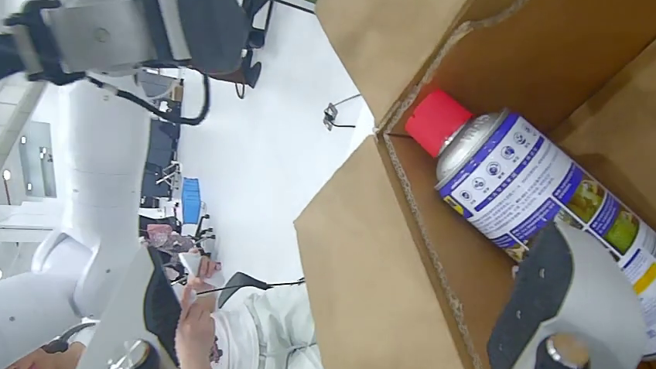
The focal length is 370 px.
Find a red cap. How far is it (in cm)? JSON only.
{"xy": [439, 115], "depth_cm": 21.5}
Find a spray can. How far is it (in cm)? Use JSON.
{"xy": [500, 172], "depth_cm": 19.3}
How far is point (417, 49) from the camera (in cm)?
21.9
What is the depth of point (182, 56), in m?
0.23
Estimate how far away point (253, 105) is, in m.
3.09
